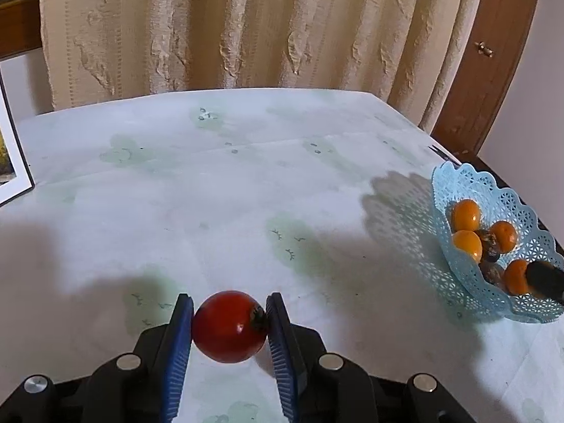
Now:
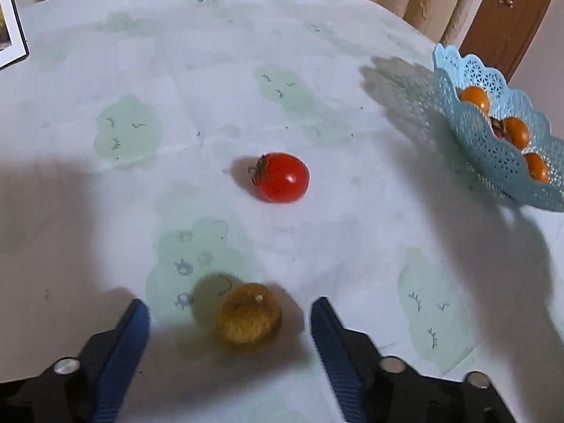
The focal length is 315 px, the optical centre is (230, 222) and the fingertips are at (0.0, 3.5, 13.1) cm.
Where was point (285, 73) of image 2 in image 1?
[293, 224]
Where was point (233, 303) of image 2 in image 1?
out of view
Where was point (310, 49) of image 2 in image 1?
[315, 183]
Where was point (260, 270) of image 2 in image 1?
out of view
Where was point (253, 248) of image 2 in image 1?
out of view
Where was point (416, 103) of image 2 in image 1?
[412, 231]
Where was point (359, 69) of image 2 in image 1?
[360, 200]
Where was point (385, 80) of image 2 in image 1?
[384, 208]
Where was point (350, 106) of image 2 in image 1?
[354, 256]
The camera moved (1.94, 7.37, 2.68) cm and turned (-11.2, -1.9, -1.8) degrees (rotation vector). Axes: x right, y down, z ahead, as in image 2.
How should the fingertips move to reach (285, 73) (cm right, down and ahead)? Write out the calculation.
Same point in image 1: (293, 224)
Lens distortion: too large to triangulate
Depth ≈ 23.7 cm
Right of the camera ≈ 4.6 cm
Down from the camera ≈ -12.3 cm
From the fingertips = (right, down, depth) - fingertips = (4.6, -12.3, 23.7) - (0.0, 3.5, 13.1) = (4.6, -15.8, 10.6) cm
Between the fingers? no
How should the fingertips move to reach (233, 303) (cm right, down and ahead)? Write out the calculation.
Same point in image 1: out of view, so can't triangulate
Depth ≈ 11.1 cm
Right of the camera = (x - centre x) * depth / focal length = (233 - 230) * 11.1 / 315 = 0.1 cm
Down from the camera = (y - centre y) * depth / focal length = (303 - 222) * 11.1 / 315 = 2.9 cm
From the fingertips = (right, down, depth) - fingertips = (0.1, 2.9, 11.1) - (0.0, 3.5, 13.1) = (0.1, -0.6, -2.0) cm
Between the fingers? maybe
